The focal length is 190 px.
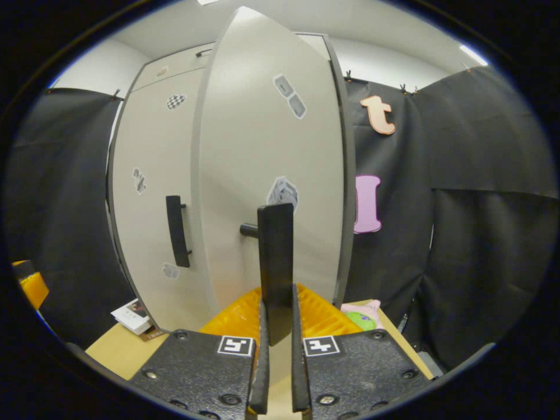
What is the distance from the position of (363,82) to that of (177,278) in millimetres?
1379

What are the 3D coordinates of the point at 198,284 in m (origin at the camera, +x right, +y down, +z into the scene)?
(-0.178, 0.183, 0.348)

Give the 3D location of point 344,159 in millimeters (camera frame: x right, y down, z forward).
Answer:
(108, -97, 292)

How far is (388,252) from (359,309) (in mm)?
436

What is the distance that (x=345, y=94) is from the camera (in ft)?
0.910

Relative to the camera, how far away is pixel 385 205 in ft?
2.816

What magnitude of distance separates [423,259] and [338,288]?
3.124 feet

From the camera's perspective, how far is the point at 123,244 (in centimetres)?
32.5

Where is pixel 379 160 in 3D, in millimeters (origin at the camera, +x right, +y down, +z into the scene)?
(508, -289, 831)

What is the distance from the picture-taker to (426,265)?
849 millimetres

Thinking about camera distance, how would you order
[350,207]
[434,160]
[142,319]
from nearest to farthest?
[350,207] → [142,319] → [434,160]

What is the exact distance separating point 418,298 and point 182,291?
1.340 m

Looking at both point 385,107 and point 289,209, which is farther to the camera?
point 385,107

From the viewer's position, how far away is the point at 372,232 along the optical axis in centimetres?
87.9

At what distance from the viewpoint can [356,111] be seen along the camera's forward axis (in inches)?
32.01

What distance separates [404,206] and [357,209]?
11.67 inches

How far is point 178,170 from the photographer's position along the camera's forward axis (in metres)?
0.308

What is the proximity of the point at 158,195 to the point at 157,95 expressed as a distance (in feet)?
0.915

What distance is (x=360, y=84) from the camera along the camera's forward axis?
80.9 centimetres

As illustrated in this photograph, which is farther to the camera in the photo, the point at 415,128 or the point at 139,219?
the point at 415,128

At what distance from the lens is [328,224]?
284 mm

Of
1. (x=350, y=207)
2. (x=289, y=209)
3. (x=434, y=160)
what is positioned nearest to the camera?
(x=289, y=209)

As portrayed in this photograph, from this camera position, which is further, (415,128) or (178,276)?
(415,128)
